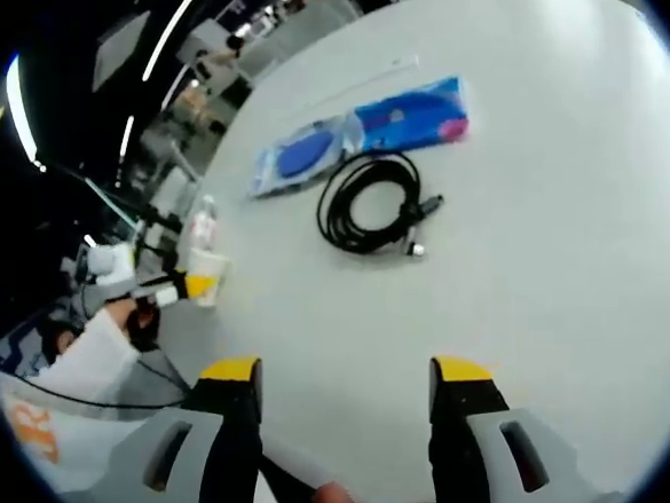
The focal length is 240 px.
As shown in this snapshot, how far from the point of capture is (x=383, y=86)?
12.12 inches

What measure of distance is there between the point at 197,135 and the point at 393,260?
4.606m

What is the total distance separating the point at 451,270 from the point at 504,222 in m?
0.058

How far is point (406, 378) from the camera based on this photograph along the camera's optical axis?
0.160 metres

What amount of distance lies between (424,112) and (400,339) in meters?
0.232

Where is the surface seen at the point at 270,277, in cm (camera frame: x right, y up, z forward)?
(-8.0, -3.3, 29.5)

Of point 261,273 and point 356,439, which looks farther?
point 261,273

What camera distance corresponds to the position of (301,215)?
30.1cm

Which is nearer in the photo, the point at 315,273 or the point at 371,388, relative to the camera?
the point at 371,388

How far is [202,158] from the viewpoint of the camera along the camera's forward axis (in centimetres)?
373.4

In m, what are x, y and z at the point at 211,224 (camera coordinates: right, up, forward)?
(-0.257, 0.057, 0.457)

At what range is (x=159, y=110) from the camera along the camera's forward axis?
9.475 ft

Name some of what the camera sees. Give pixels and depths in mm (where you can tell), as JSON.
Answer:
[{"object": "bottle", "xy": [201, 226], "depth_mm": 431}, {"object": "white sleeve", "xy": [86, 355]}, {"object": "cable", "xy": [370, 203]}, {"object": "packet", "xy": [355, 138], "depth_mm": 268}, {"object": "cup", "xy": [207, 278], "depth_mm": 333}]

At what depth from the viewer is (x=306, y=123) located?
1.303 feet

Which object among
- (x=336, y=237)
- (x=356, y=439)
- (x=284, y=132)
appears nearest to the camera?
(x=356, y=439)

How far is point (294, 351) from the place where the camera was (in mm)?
232

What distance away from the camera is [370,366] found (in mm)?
181

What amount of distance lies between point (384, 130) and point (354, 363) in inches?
9.72
